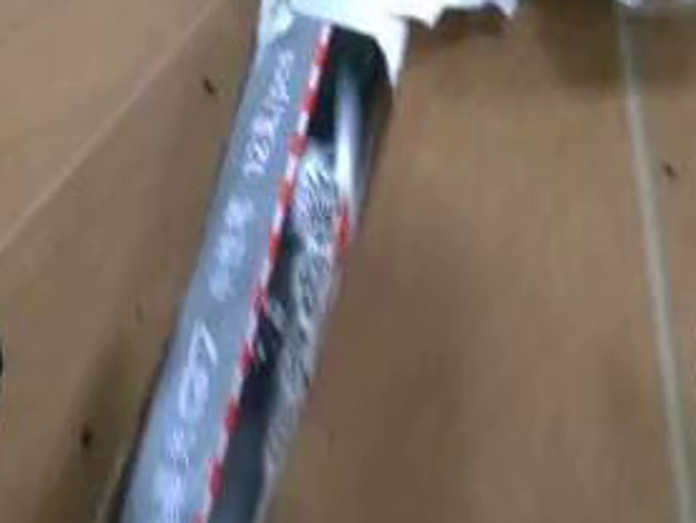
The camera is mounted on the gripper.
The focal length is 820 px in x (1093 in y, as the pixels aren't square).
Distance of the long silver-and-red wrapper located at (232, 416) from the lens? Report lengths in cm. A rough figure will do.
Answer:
~15cm
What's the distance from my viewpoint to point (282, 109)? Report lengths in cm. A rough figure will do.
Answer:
~17cm
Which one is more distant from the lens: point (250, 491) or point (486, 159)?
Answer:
point (486, 159)
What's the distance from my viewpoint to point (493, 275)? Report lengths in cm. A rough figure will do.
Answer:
~19cm
